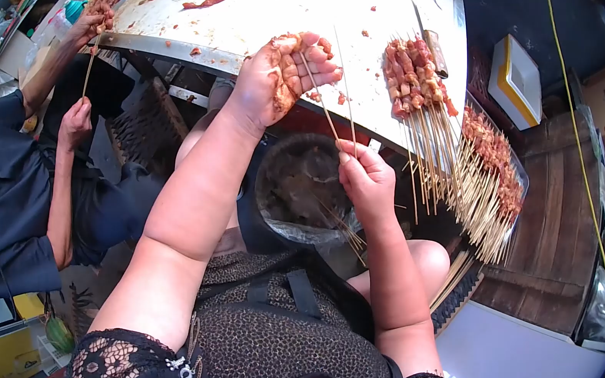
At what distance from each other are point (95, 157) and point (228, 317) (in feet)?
3.341

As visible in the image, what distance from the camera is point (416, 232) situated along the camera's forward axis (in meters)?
0.907

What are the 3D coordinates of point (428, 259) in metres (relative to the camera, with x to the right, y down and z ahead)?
(0.230, 0.128, 0.374)

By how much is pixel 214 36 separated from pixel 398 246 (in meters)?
0.452

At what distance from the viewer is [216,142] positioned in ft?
0.817

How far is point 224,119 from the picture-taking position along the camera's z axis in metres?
0.248

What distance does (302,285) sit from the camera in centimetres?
35.8

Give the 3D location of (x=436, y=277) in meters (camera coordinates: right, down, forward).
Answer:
(0.246, 0.159, 0.358)

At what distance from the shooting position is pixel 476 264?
61.4 centimetres

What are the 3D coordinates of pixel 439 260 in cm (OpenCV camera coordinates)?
(25.5, 13.2, 37.1)

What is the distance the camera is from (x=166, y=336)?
0.488ft

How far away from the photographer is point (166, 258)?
22.7 cm

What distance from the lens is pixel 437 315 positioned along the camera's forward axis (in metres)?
0.573

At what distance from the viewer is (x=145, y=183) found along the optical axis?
0.339 metres
